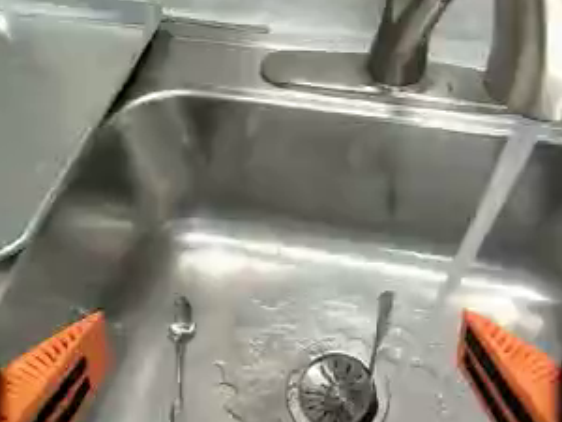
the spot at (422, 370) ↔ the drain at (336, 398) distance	0.10 m
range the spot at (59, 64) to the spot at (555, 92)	0.46 m
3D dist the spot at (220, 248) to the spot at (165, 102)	0.20 m
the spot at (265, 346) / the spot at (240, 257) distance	0.11 m
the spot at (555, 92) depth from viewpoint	0.19 m
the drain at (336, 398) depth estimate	0.49 m
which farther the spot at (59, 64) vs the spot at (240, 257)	the spot at (240, 257)
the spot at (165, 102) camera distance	0.45 m
